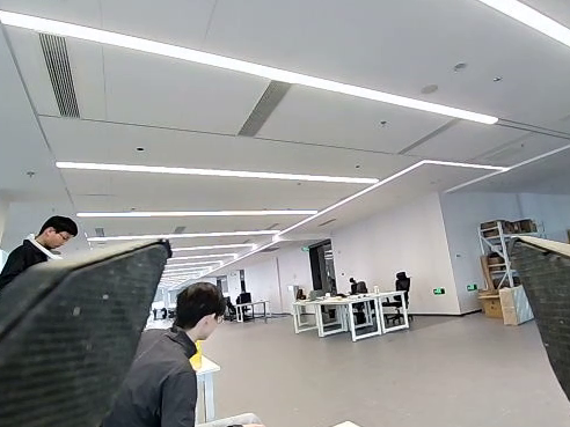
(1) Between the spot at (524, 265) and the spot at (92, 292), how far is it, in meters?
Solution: approximately 0.097 m
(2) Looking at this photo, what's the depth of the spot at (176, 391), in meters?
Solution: approximately 1.265 m
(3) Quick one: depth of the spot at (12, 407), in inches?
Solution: approximately 2.2 in
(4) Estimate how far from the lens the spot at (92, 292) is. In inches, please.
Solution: approximately 2.8 in
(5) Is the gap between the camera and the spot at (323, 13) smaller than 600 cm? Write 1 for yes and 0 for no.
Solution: 1
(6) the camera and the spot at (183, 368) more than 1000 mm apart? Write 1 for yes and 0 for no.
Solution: 1
